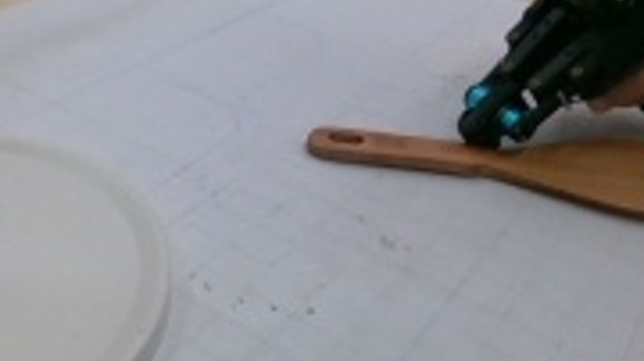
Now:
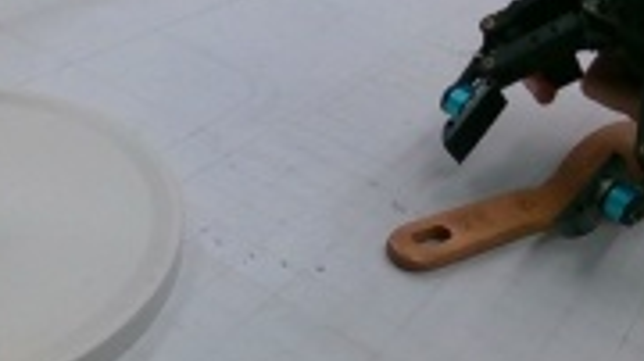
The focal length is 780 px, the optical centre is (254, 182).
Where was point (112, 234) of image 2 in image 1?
[99, 285]
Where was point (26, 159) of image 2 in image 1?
[10, 208]
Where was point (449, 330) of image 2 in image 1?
out of view
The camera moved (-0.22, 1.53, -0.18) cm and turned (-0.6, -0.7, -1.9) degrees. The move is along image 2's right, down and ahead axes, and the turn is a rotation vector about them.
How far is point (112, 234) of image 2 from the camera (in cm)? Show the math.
In image 1: (99, 285)
Lens distortion: small
With the camera's turn undone = (99, 285) rotated by (0.6, 0.7, 1.9) degrees = (106, 271)
Parallax in y = 271 - 234 = 37 px
Pixels from centre = 271 - 182 = 89 px
Depth = (focal length · move down - pixels from centre · move ahead) / parallax = (780 · 1.53 - 89 · (-0.18)) / 37 = (1193.4 - (-16.02)) / 37 = 1209.42 / 37 = 32.7 cm
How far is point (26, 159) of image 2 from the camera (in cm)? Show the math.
In image 1: (10, 208)
Lens distortion: small
With the camera's turn undone = (10, 208) rotated by (0.6, 0.7, 1.9) degrees = (20, 192)
Parallax in y = 192 - 159 = 33 px
Pixels from centre = 192 - 182 = 10 px
Depth = (focal length · move down - pixels from centre · move ahead) / parallax = (780 · 1.53 - 10 · (-0.18)) / 33 = (1193.4 - (-1.8)) / 33 = 1195.2 / 33 = 36.2 cm
